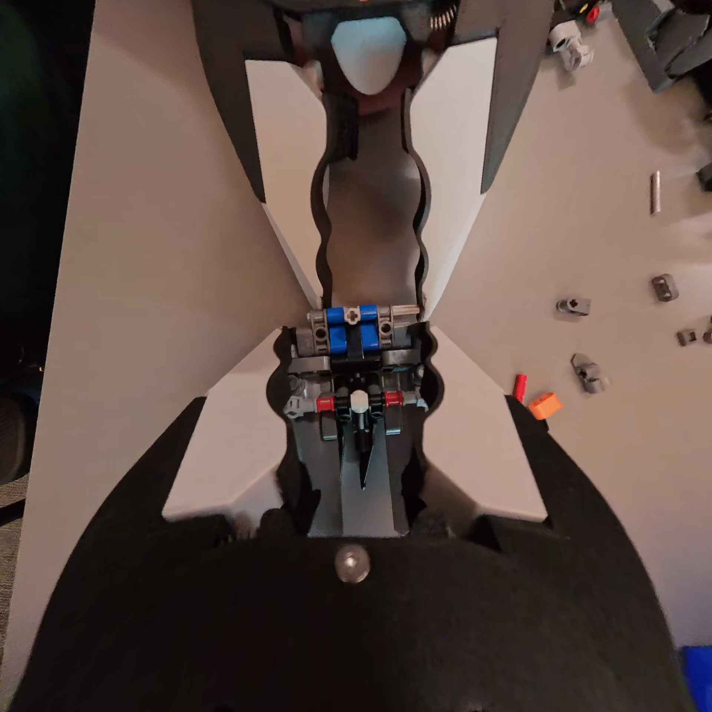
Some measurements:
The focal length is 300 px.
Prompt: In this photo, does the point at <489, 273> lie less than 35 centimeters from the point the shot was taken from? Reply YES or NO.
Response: YES.

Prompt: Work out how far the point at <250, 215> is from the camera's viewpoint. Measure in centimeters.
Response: About 17 centimeters.

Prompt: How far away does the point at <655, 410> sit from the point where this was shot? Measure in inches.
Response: About 7 inches.

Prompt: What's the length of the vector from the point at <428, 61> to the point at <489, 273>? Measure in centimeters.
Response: About 10 centimeters.

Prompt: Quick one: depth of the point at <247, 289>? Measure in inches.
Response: About 7 inches.

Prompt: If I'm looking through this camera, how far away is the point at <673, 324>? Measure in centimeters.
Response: About 17 centimeters.

